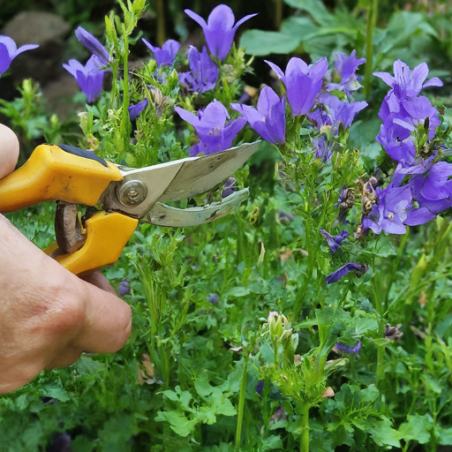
1. How wide is the yellow shear handle @ column 99, row 243 from the gripper's point of view?
25mm
2. What's the distance from my viewpoint to the metal blade @ column 176, row 178?
465mm
3. Give me the width of the metal blade @ column 176, row 178, please.
20mm
4. Tell me the actual length of the flower cluster @ column 410, row 155.
85mm
5. What gripper opening do I need for the shear pivot bolt?
16mm
6. Longest side of the metal blade @ column 176, row 178 — how long?
85mm
